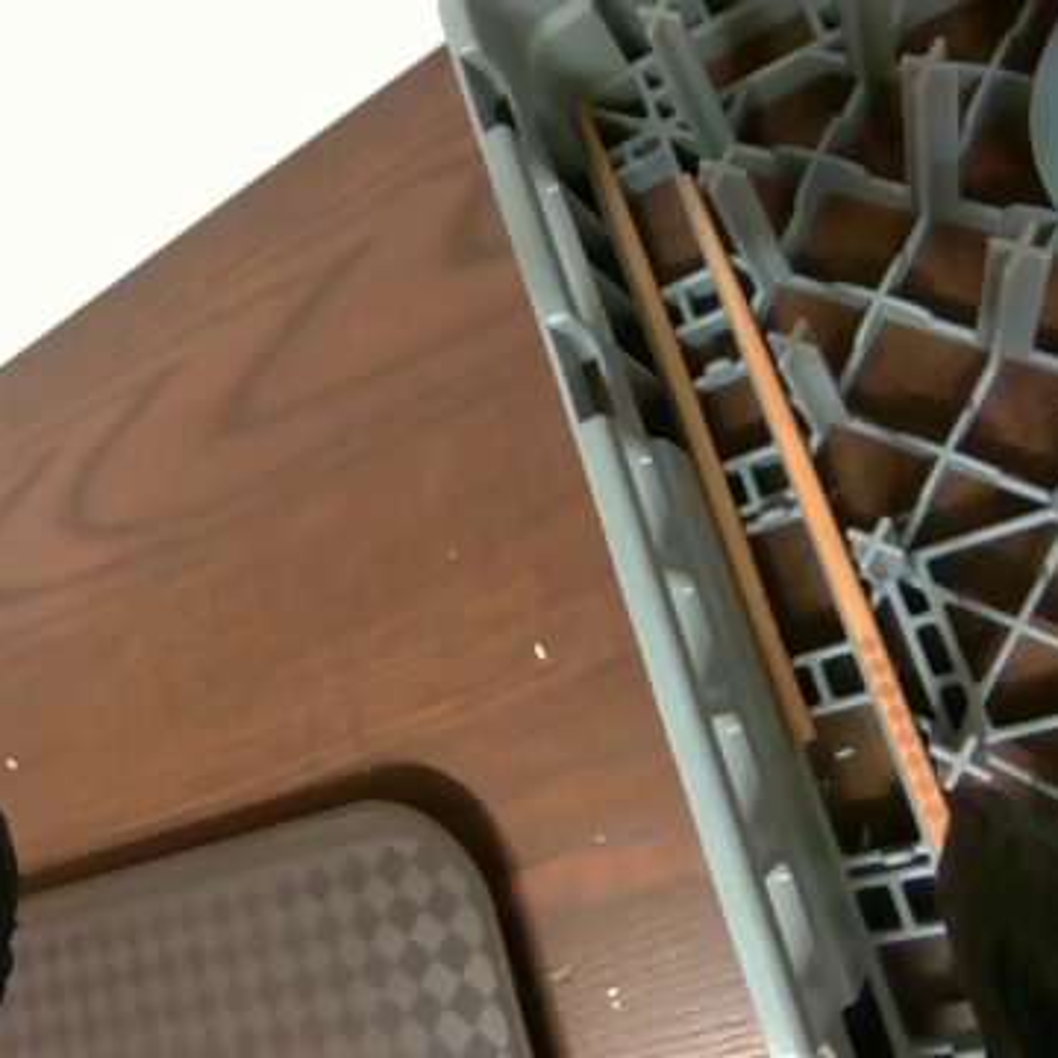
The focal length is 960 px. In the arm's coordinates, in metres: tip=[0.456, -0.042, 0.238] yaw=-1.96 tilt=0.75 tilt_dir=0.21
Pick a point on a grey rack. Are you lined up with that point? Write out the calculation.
Grey rack: at (677, 98)
Spot straight below the gripper: (785, 758)
Offset right in the picture ≈ -0.020 m
Offset up in the picture ≈ 0.201 m
Picture right, in the arm's axes = (cos(yaw), sin(yaw)) = (cos(-1.96), sin(-1.96)) = (-0.379, -0.925)
Picture up, in the arm's axes = (-sin(yaw), cos(yaw)) = (0.925, -0.379)
Move = offset right · picture right + offset up · picture up = -0.020 · (-0.379, -0.925) + 0.201 · (0.925, -0.379) = (0.194, -0.058) m
New position = tip + move = (0.456, -0.042) + (0.194, -0.058) = (0.650, -0.100) m
Length of the move = √(0.194² + (-0.058)²) = 0.202 m
Lined up (within 0.02 m)? 0.202 ≥ 0.02, so no
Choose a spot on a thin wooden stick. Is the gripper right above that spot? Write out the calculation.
Thin wooden stick: at (645, 283)
Spot straight below the gripper: (785, 758)
Offset right in the picture ≈ -0.043 m
Offset up in the picture ≈ 0.158 m
Picture right, in the arm's axes = (cos(yaw), sin(yaw)) = (cos(-1.96), sin(-1.96)) = (-0.379, -0.925)
Picture up, in the arm's axes = (-sin(yaw), cos(yaw)) = (0.925, -0.379)
Move = offset right · picture right + offset up · picture up = -0.043 · (-0.379, -0.925) + 0.158 · (0.925, -0.379) = (0.162, -0.020) m
New position = tip + move = (0.456, -0.042) + (0.162, -0.020) = (0.618, -0.062) m
Length of the move = √(0.162² + (-0.020)²) = 0.163 m
Lined up (within 0.02 m)? 0.163 ≥ 0.02, so no
